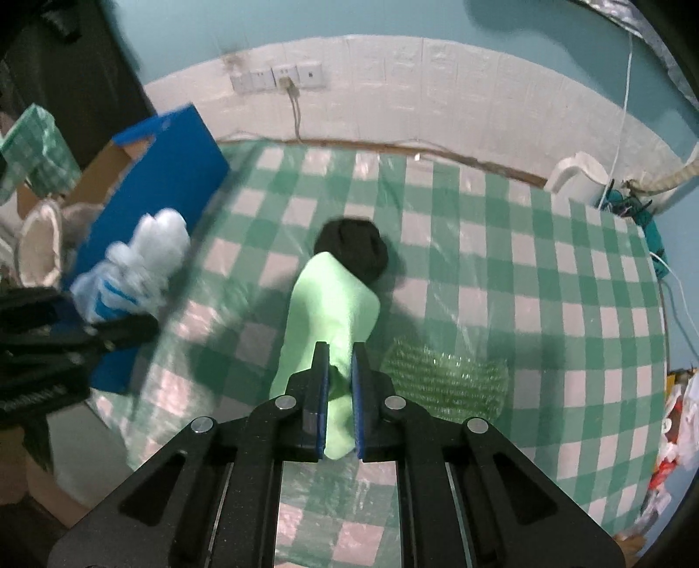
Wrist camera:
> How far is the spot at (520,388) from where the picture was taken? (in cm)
18.1 cm
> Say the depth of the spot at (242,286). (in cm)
24.0 cm
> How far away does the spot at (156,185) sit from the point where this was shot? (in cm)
21.0 cm
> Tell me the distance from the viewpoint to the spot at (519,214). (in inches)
9.4 in
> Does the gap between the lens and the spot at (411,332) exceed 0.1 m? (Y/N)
Y
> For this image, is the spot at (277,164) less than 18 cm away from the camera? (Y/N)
N
